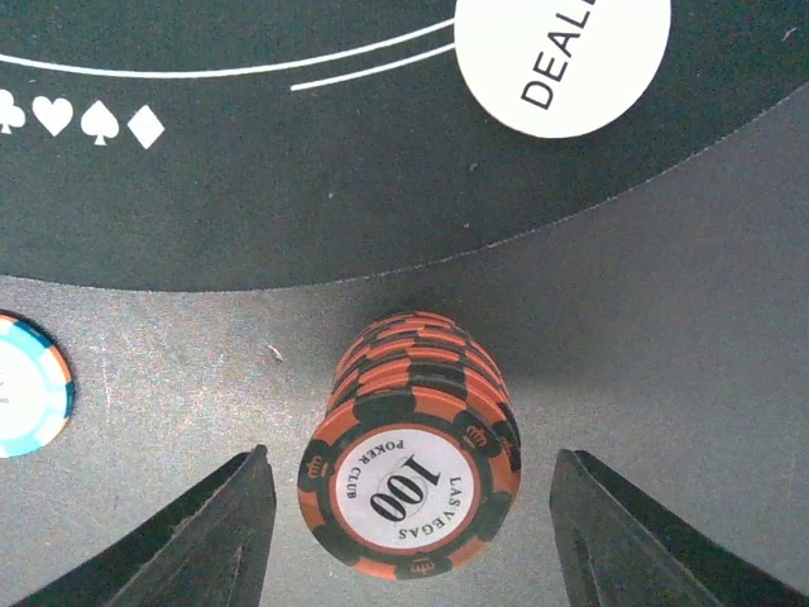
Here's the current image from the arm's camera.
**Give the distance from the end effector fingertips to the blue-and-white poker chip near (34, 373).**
Around 104 millimetres.

